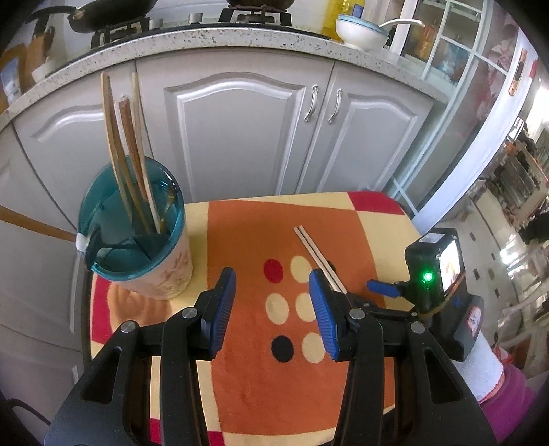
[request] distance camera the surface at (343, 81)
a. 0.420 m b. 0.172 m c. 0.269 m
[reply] a
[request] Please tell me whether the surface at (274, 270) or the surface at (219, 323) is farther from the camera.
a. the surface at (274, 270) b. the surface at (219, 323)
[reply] a
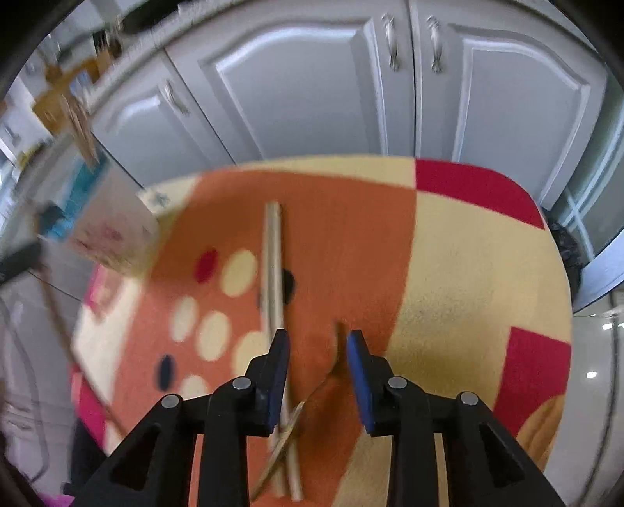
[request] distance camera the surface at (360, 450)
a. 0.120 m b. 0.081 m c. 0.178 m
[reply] a
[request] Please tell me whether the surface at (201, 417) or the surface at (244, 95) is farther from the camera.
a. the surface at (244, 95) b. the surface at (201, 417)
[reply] a
